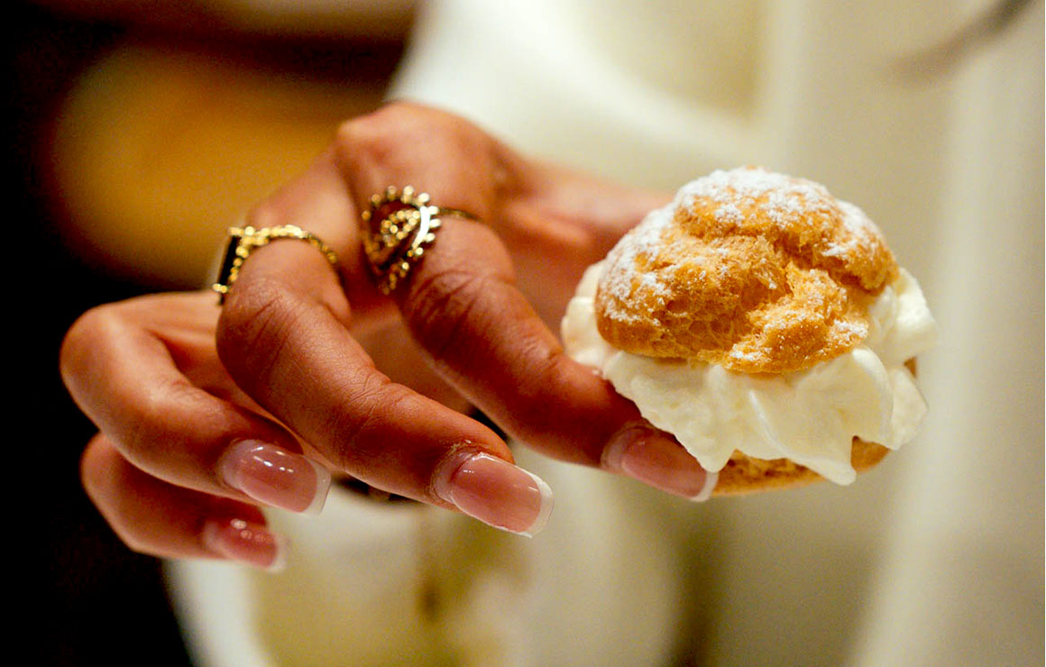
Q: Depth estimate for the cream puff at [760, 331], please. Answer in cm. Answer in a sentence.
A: The camera sees the cream puff at [760, 331] at a depth of 18.9 cm.
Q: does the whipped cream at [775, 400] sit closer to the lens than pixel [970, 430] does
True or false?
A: True
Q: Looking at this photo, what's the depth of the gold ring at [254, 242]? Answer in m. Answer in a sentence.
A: The depth of the gold ring at [254, 242] is 0.213 m.
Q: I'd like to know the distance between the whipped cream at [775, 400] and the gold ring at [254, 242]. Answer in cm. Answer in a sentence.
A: The distance separating the whipped cream at [775, 400] and the gold ring at [254, 242] is roughly 8.7 cm.
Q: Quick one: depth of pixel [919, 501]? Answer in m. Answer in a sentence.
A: Looking through the camera, pixel [919, 501] is about 0.250 m away.
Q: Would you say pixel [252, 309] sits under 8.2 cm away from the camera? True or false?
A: False
